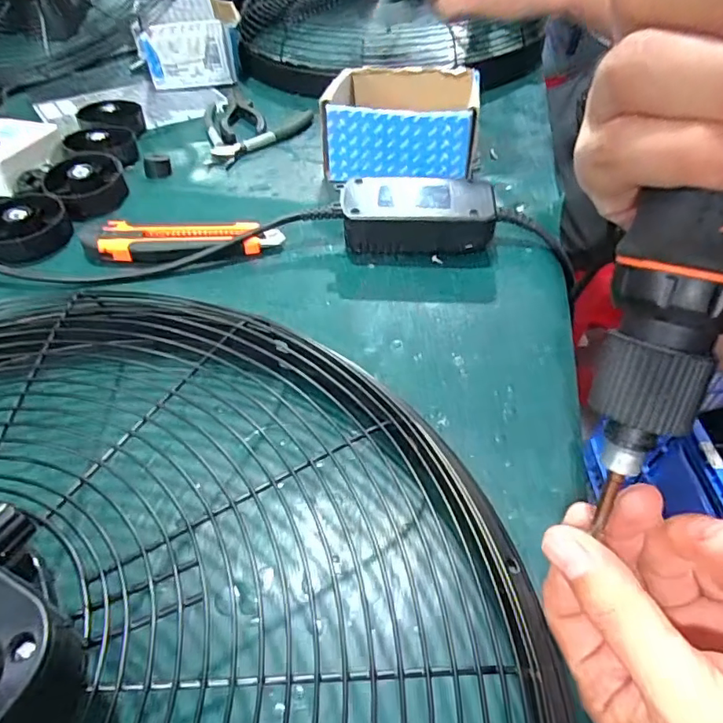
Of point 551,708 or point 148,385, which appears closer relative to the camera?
point 551,708

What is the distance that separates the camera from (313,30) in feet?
2.34

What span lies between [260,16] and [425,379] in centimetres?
60.8

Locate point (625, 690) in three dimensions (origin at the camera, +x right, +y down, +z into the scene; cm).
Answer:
(9.3, 11.6, 18.4)

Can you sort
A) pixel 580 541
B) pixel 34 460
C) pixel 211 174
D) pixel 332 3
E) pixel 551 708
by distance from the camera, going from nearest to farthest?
pixel 580 541, pixel 551 708, pixel 34 460, pixel 211 174, pixel 332 3

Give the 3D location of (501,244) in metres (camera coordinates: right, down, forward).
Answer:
(0.112, -0.094, 0.416)

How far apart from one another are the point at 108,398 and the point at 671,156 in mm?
320

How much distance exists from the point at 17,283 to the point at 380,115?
317 millimetres

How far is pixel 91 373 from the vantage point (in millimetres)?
337

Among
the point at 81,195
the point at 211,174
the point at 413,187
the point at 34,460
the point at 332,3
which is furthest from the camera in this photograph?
the point at 332,3

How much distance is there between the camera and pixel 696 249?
0.467ft

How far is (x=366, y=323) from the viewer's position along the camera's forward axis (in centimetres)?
36.9

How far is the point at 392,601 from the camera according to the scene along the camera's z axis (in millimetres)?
250

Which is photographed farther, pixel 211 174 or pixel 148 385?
pixel 211 174

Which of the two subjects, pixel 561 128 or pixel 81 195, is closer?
pixel 81 195

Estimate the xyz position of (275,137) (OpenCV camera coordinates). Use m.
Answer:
(-0.091, -0.237, 0.551)

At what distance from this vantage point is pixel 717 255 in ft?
0.46

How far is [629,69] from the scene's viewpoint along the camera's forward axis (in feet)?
0.45

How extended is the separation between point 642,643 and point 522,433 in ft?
0.50

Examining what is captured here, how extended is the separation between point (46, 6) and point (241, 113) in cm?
26.0

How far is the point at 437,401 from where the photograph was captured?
0.33 meters

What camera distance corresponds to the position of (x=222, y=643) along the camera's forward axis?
0.770 feet

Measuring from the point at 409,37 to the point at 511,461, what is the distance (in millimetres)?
679
